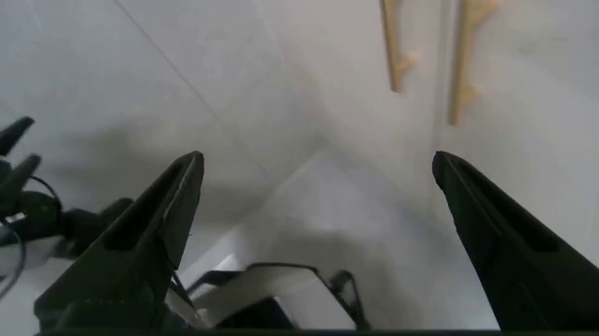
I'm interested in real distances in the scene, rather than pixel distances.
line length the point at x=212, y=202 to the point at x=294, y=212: 26 centimeters
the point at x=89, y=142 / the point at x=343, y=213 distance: 66 centimeters
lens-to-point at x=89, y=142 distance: 60 centimeters
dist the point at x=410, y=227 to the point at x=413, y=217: 3 centimeters
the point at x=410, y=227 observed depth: 84 centimeters
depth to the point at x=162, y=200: 10 centimeters
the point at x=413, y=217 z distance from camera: 85 centimeters
